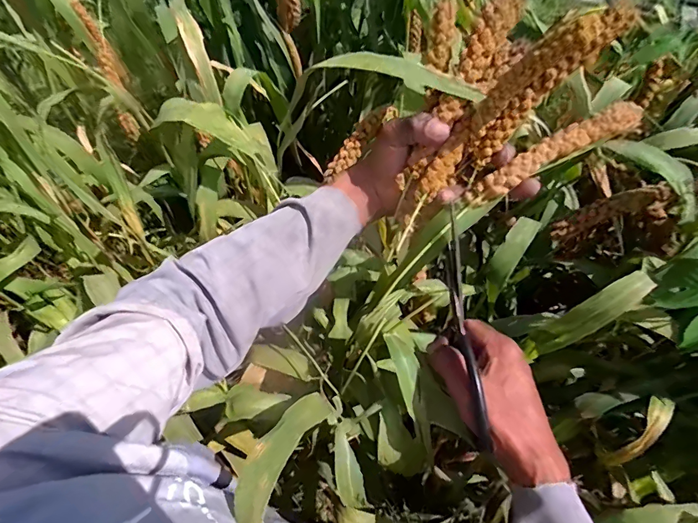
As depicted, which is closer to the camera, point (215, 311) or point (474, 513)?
point (215, 311)

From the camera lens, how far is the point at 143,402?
0.28m

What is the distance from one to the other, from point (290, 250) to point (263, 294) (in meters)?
0.05

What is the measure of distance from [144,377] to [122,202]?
392 millimetres

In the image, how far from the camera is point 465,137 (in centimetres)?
33.6

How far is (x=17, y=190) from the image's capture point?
2.067ft

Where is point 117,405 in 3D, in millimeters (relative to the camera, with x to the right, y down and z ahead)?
(-146, 90, 257)

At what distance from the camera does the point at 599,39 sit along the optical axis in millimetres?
274

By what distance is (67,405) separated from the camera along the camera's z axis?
24.0cm

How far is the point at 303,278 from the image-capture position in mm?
395

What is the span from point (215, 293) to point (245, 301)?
0.03 meters

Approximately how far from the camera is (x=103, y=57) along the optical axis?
24.84 inches

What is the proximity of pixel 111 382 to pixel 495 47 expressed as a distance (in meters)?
0.37

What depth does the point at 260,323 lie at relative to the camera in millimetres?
376

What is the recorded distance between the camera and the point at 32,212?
608 mm

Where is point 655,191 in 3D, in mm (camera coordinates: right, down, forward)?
(367, -83, 490)

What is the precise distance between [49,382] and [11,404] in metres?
0.02

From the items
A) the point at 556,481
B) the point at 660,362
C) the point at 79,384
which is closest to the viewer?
the point at 79,384

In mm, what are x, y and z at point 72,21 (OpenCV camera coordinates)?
(-633, -551, 938)

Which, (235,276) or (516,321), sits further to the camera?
(516,321)

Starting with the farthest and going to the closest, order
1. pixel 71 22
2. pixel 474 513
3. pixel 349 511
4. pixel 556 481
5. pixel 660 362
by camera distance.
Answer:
1. pixel 71 22
2. pixel 474 513
3. pixel 660 362
4. pixel 349 511
5. pixel 556 481

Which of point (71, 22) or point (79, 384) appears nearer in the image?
point (79, 384)

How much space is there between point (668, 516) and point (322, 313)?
0.47 metres
